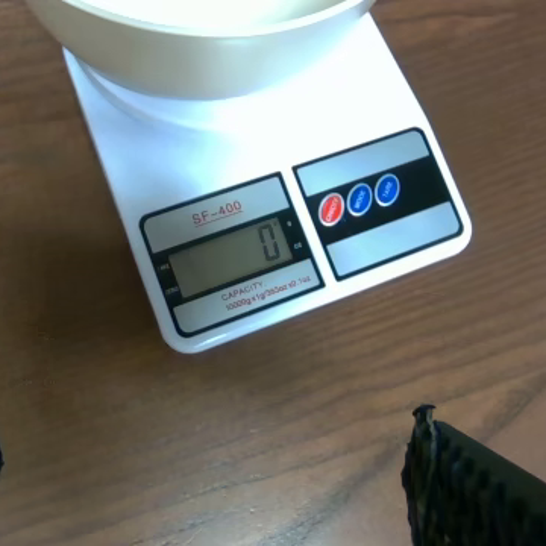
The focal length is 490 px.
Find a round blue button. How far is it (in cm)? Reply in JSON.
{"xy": [389, 184], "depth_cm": 22.6}
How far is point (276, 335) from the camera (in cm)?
22.5
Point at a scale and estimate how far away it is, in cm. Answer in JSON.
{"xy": [287, 199], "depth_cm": 22.1}
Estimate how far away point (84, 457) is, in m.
0.206
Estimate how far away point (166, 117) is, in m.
0.216
